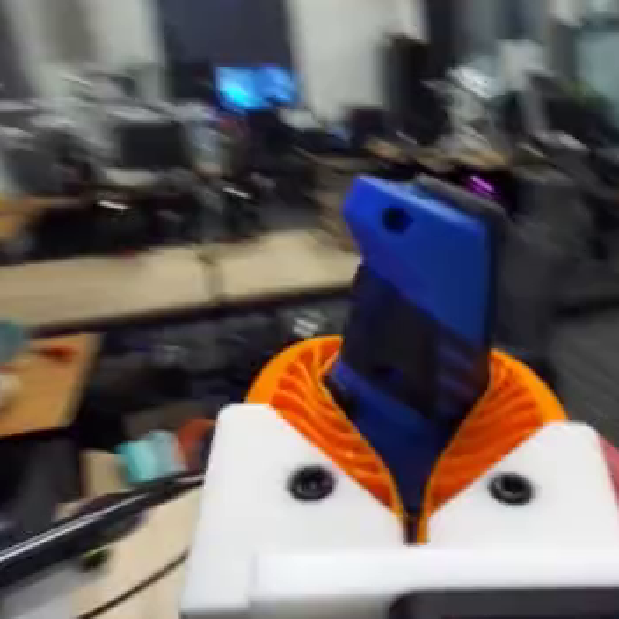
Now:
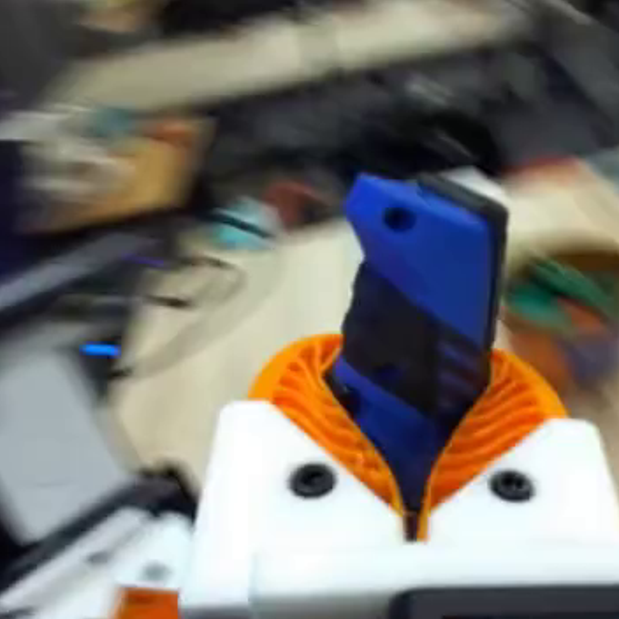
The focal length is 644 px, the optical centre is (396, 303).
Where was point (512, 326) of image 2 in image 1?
hidden
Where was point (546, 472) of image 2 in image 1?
on the gripper
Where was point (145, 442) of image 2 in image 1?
out of view
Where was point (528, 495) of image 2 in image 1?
on the gripper
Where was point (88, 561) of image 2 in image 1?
out of view
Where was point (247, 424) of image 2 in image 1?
on the gripper
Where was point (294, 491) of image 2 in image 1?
on the gripper
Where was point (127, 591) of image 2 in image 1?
out of view
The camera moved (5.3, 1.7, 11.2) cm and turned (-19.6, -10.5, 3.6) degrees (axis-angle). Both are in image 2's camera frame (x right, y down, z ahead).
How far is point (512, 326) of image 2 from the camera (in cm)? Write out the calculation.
Same point in image 1: hidden, so can't triangulate
Estimated depth ≈ 57.6 cm
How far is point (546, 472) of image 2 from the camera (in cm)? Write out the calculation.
Same point in image 1: it moves with the camera, so can't triangulate
Estimated depth ≈ 13.6 cm
